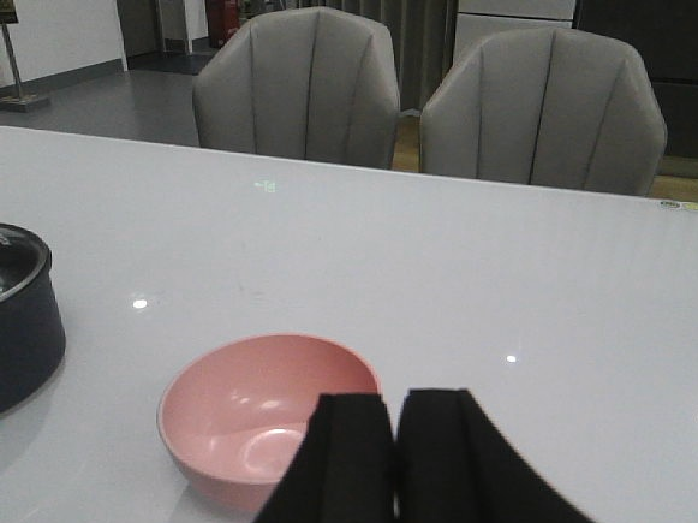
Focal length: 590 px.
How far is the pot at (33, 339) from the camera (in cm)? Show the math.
Real size ≈ 12.4 cm
Opposite edges: (32, 233), (32, 392)
Size in pixels = 392 - 233 = 159 px
Depth = focal length × real size / size in pixels = 590 × 12.4 / 159 = 46.0 cm
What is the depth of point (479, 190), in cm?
84.2
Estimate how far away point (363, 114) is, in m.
1.305
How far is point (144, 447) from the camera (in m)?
0.401
